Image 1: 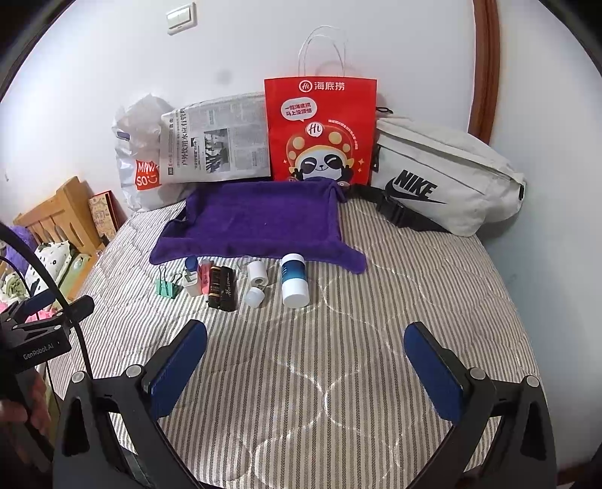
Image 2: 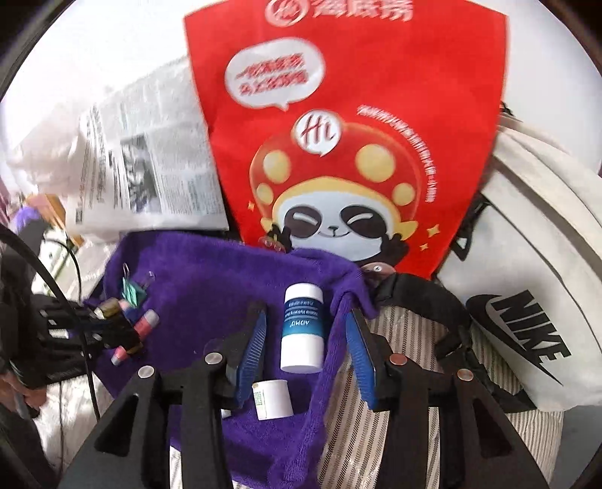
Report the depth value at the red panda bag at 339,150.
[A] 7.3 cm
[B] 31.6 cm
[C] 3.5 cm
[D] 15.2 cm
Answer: D
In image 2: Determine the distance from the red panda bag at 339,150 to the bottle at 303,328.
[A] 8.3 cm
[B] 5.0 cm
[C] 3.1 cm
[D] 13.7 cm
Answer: D
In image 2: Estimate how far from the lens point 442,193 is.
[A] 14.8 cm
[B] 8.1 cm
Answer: A
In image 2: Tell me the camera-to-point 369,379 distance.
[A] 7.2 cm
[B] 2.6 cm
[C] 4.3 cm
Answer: A
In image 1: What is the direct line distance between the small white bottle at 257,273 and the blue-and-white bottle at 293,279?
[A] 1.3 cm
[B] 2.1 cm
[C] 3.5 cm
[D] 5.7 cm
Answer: D
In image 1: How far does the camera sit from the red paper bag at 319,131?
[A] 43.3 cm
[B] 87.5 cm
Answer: A
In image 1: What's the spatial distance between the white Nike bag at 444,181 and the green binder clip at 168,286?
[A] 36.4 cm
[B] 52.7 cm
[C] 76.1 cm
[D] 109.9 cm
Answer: B
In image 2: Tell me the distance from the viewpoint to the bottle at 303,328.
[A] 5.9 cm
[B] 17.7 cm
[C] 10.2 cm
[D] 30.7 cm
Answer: B
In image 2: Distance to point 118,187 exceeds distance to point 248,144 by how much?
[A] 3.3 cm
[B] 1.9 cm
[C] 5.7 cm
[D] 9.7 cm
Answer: C
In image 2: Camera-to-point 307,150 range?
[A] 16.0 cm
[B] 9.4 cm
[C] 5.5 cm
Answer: A
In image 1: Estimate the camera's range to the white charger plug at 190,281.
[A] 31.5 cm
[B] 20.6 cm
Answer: A
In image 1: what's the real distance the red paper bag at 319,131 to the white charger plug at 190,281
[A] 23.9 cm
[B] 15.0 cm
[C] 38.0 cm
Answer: C
